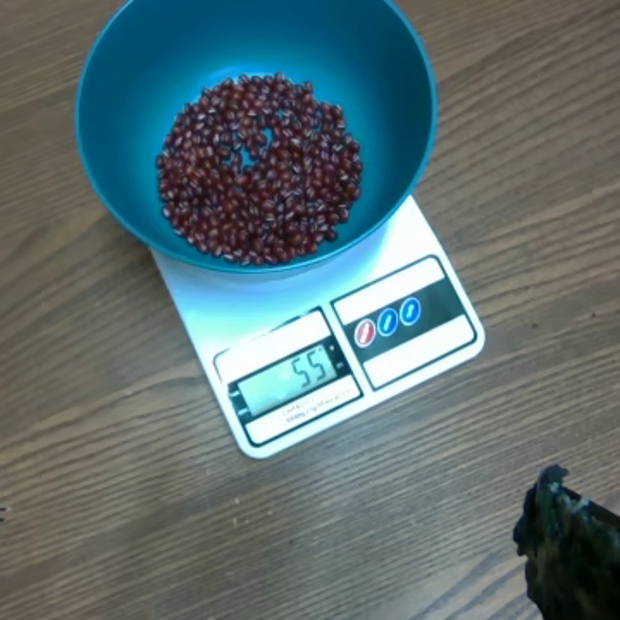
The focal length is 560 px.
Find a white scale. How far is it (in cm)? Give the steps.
Position in the image: (321, 338)
Endpoints: (200, 360), (442, 247)
Span in pixels = sqrt((442 - 200)^2 + (360 - 247)^2) = 267 px
Actual span ≈ 15.3 cm
Distance from the camera = focal length * actual span / span in pixels = 560 * 15.3 / 267 = 32.1 cm
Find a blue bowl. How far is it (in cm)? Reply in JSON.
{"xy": [176, 43], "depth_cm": 30.6}
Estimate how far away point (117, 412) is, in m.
0.327
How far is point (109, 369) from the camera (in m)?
0.333
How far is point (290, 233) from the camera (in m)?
0.305
